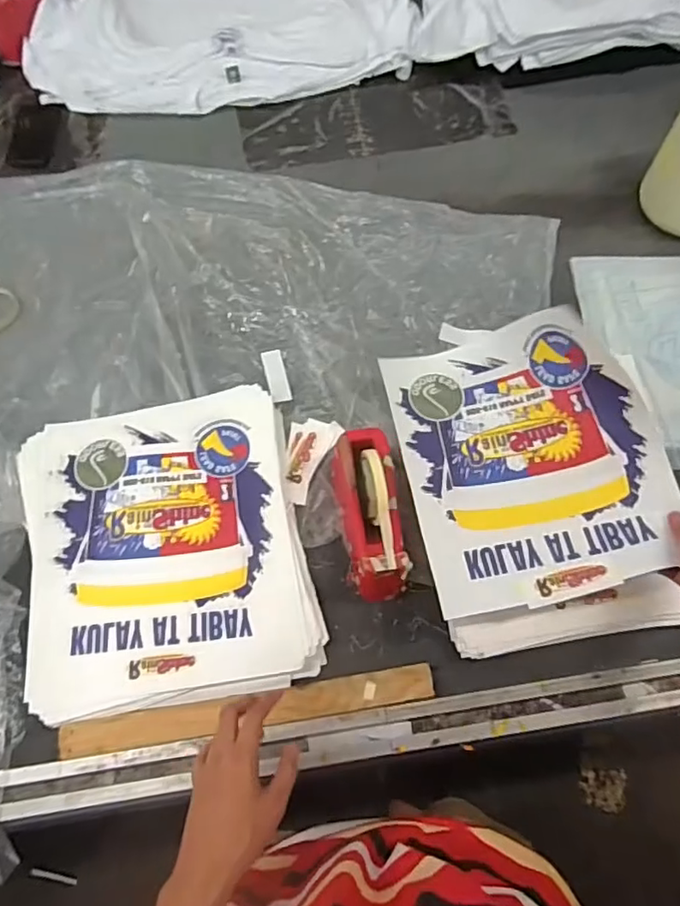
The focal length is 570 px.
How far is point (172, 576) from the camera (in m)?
0.74
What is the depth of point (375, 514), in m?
0.68
